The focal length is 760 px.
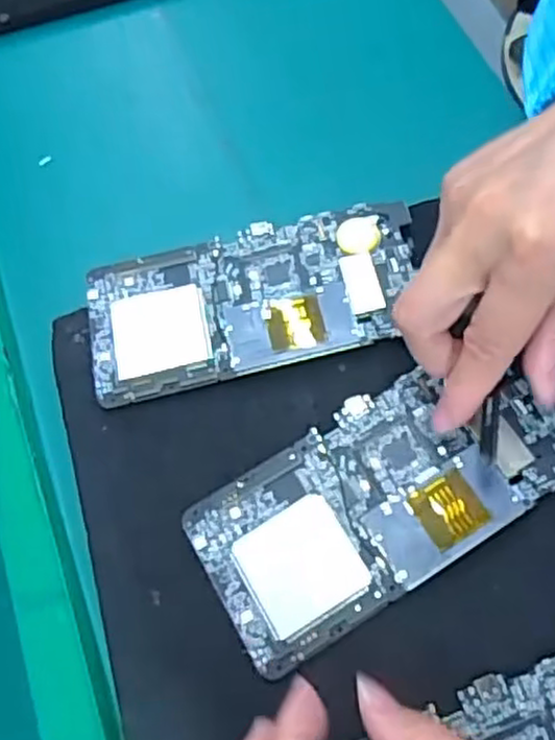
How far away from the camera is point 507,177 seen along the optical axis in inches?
10.50

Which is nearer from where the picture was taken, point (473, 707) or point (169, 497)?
point (473, 707)

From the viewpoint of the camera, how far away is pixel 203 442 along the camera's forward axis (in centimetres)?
32.7

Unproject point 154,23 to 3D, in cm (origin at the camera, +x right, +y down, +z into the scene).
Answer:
(-7.5, -21.2, 45.2)

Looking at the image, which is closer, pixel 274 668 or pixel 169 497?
pixel 274 668

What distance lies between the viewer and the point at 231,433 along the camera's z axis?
12.85 inches

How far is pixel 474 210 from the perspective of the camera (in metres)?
0.262

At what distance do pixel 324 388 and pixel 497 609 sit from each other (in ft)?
0.359

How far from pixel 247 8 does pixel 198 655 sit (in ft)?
1.204

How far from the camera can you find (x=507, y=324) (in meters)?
0.269

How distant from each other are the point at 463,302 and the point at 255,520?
120 millimetres

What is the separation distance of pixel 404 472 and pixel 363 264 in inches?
3.83

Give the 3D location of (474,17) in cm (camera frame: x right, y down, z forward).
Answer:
(39.3, -70.3, 144.7)

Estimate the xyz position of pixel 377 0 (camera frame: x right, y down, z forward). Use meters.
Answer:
(0.062, -0.228, 0.448)

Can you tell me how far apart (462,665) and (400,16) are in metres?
0.364

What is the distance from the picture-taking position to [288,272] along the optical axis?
0.352 m

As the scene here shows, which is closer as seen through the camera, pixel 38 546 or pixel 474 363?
pixel 474 363

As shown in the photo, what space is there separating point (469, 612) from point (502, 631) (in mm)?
13

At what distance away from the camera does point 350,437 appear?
318 millimetres

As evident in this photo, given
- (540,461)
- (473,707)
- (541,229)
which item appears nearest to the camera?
(541,229)

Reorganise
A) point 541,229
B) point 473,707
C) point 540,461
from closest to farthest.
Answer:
point 541,229
point 473,707
point 540,461

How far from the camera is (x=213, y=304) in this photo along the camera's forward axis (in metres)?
0.349

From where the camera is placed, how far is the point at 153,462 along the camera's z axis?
1.069 ft
